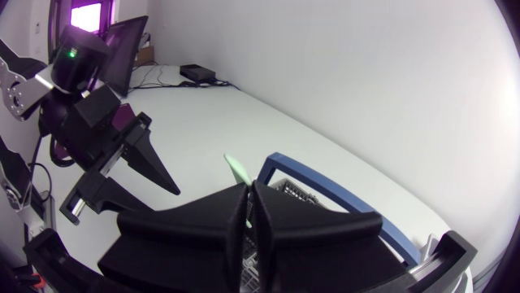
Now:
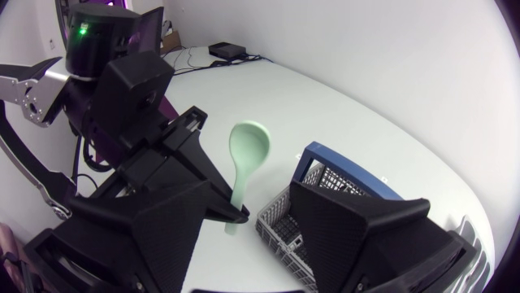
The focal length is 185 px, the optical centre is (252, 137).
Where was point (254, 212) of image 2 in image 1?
hidden
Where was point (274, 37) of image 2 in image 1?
[244, 65]
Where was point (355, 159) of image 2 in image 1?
hidden
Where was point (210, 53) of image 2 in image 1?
[181, 73]
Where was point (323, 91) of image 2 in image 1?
[286, 121]
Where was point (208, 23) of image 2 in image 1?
[184, 43]
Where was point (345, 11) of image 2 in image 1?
[317, 45]
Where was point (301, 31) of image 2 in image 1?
[271, 61]
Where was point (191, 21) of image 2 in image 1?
[168, 39]
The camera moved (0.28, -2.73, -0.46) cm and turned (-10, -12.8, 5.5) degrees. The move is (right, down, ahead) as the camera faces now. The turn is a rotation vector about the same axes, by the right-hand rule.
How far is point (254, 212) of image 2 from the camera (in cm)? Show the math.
Same point in image 1: hidden, so can't triangulate
Estimated depth ≈ 34.7 cm
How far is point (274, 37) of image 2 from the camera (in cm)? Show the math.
Same point in image 1: (244, 65)
Lens distortion: too large to triangulate
Estimated depth ≈ 80.0 cm
